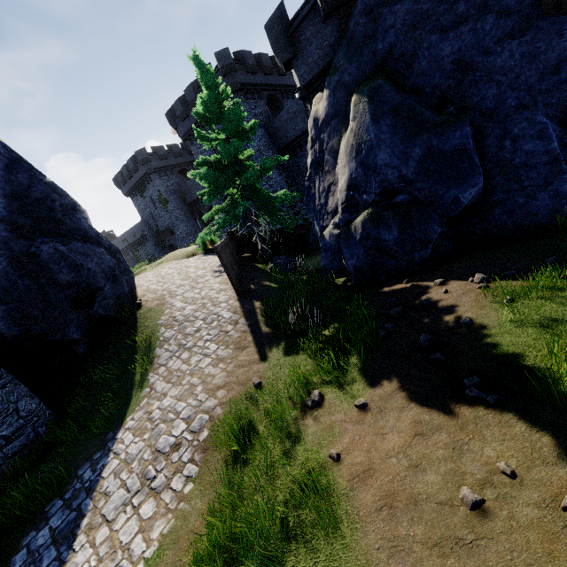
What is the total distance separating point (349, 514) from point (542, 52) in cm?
1155

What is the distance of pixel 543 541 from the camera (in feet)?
8.25

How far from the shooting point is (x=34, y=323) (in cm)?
844

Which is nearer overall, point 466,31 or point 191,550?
point 191,550

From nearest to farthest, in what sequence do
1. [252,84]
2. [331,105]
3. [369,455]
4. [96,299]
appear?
[369,455], [96,299], [331,105], [252,84]

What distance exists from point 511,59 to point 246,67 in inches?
1006

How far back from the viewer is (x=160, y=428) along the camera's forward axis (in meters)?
6.00

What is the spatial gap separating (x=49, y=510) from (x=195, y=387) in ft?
11.0

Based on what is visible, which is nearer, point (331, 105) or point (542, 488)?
point (542, 488)

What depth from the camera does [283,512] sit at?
3.63 m

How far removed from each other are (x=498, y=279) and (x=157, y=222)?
47.7 meters

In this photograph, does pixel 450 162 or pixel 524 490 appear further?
pixel 450 162

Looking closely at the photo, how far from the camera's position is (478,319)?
17.5 ft

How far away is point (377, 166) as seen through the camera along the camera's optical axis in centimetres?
886

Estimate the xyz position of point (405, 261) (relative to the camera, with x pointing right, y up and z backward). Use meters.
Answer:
(3.74, 0.67, -8.70)

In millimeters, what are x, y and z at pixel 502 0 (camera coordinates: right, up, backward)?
(6046, 7804, -7816)

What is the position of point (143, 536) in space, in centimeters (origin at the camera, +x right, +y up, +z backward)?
(-207, -372, -417)

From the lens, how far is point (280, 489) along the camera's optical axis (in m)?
3.99

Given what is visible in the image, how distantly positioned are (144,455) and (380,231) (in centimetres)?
840

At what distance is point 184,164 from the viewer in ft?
143

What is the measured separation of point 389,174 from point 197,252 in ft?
46.1

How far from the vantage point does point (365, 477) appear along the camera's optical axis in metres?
3.67

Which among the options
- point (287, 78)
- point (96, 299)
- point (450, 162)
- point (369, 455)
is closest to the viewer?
point (369, 455)
